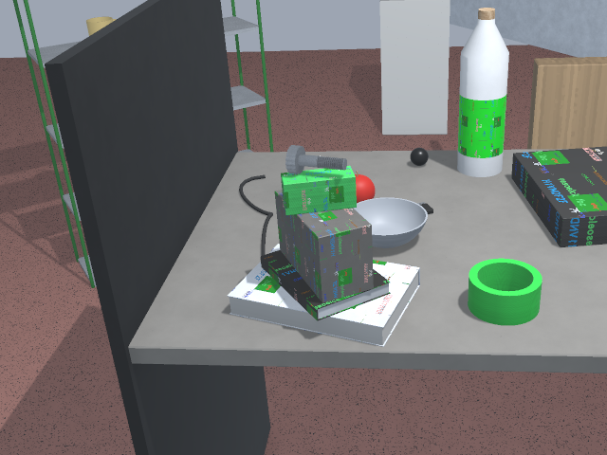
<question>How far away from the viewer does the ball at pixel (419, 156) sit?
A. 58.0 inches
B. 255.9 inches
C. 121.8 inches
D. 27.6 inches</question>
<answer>A. 58.0 inches</answer>
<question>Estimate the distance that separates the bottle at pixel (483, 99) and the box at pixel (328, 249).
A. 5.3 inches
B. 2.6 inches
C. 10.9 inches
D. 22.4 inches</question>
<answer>D. 22.4 inches</answer>
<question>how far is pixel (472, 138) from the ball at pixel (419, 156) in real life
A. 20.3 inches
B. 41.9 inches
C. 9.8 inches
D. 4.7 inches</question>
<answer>D. 4.7 inches</answer>
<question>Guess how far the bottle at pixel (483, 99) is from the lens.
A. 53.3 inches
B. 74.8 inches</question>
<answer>A. 53.3 inches</answer>
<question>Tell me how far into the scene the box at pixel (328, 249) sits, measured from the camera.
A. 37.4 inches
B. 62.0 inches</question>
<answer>A. 37.4 inches</answer>
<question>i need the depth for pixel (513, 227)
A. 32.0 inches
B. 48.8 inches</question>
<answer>B. 48.8 inches</answer>
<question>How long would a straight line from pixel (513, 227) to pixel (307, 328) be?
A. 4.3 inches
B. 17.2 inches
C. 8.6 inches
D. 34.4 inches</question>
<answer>B. 17.2 inches</answer>
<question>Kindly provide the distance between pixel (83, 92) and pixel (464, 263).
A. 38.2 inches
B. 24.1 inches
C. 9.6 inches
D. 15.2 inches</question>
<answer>B. 24.1 inches</answer>
